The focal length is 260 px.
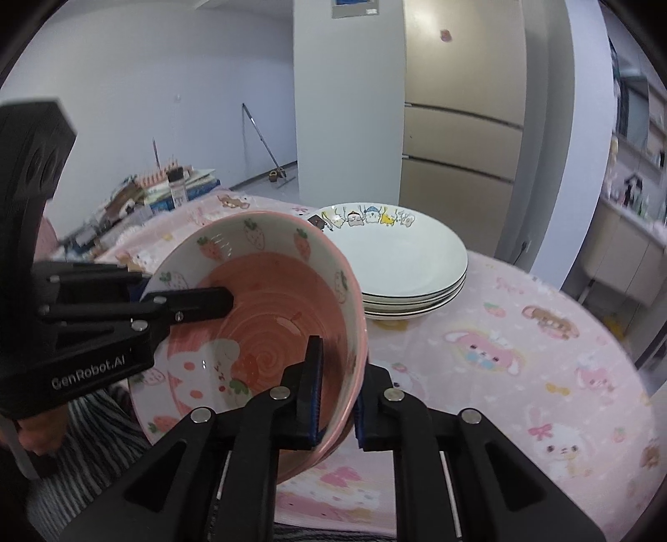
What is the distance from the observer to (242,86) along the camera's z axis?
2.211m

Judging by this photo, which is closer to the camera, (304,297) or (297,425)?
(297,425)

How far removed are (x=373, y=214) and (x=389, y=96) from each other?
4.644 ft

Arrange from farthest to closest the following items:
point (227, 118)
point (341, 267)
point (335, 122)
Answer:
point (227, 118), point (335, 122), point (341, 267)

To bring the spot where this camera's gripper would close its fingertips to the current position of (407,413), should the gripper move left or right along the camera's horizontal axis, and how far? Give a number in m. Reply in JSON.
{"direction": "right", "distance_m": 0.021}

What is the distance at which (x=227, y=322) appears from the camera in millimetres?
148

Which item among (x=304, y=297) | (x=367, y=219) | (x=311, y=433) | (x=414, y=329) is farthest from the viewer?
(x=367, y=219)

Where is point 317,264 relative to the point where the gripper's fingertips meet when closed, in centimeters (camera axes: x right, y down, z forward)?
(-0.8, -4.3, -1.5)

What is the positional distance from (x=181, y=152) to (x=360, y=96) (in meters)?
1.810

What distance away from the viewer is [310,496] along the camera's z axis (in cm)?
12.1

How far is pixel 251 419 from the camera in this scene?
0.210ft

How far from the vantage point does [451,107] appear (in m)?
0.785

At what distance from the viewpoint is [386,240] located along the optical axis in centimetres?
33.8

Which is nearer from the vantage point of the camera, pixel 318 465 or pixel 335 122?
pixel 318 465

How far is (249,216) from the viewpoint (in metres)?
0.118

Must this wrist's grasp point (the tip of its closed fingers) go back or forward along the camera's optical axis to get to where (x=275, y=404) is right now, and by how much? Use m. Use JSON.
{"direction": "back", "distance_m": 0.058}

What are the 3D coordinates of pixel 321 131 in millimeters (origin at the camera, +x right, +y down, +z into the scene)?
(-77, -1055, 1619)

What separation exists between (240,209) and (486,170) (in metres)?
0.969

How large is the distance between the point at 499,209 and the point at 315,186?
54.73 inches

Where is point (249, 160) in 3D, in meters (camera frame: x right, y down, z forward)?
(-1.033, -1.460, 2.822)

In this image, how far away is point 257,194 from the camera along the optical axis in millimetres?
2655

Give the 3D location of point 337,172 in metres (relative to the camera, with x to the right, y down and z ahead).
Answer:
(0.035, -0.776, 1.772)

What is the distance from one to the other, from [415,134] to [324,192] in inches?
42.20

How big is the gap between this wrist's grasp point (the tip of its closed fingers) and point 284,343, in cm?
3.1

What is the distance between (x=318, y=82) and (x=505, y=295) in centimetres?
180.2

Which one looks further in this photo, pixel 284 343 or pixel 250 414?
pixel 284 343

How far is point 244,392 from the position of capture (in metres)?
0.139
